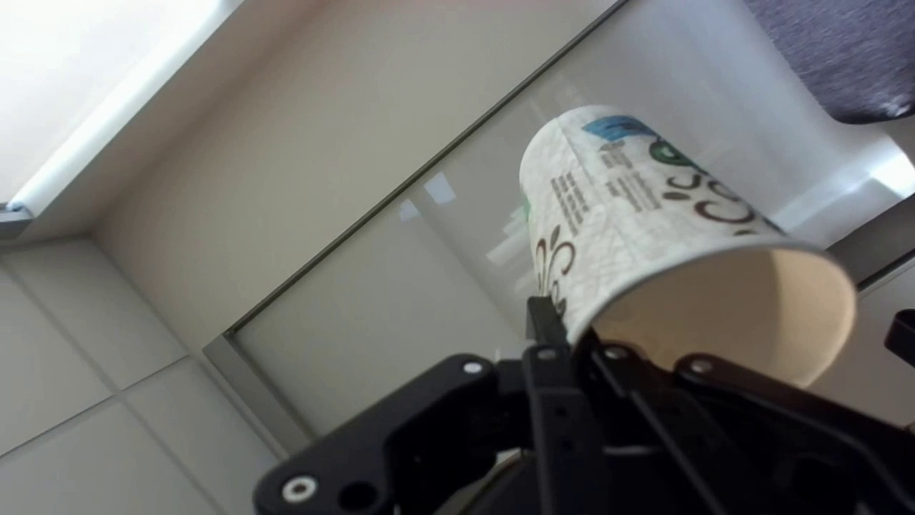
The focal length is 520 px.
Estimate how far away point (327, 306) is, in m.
1.528
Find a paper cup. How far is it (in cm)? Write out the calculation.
Pixel: (751, 299)
Edges: (520, 172), (813, 379)
Size in the image = √((813 - 520)² + (379 - 172)²) = 359 px
Actual size ≈ 12.1 cm
Distance from the camera = focal length · actual size / size in the image = 520 · 12.1 / 359 = 17.5 cm
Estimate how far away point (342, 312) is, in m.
1.527
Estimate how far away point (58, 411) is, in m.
1.130
